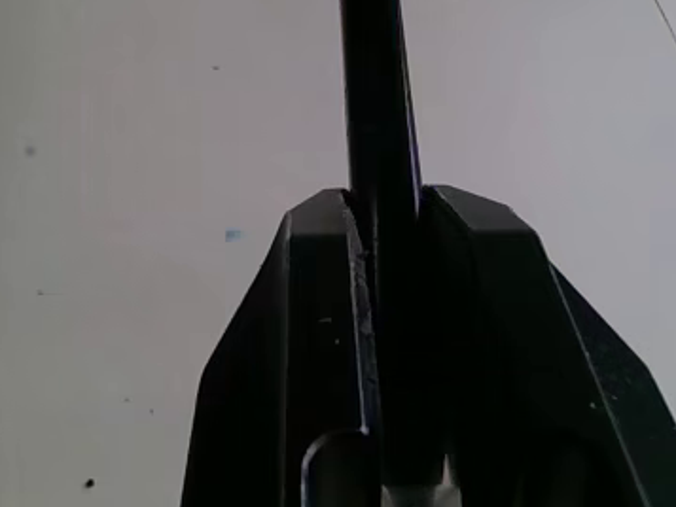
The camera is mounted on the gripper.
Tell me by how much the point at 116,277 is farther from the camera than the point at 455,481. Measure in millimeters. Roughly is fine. 92
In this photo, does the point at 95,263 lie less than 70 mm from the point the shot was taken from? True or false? False.
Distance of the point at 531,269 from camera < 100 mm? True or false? True.
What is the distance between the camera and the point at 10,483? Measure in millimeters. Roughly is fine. 148
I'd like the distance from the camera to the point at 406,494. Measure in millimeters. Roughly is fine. 84
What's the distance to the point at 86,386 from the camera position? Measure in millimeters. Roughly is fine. 161
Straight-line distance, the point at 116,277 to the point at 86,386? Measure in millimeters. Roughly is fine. 27
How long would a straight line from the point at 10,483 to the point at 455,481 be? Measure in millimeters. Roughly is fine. 103
